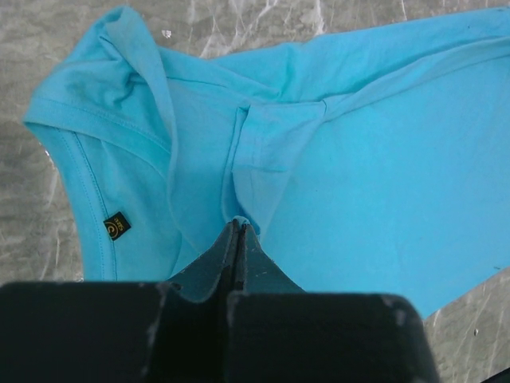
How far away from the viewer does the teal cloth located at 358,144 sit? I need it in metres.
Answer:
0.318 m
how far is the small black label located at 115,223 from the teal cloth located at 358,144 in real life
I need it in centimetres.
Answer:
23.8 cm
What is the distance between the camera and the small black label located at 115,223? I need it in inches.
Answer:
9.1 in
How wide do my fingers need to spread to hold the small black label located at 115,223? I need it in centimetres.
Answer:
1.5 cm
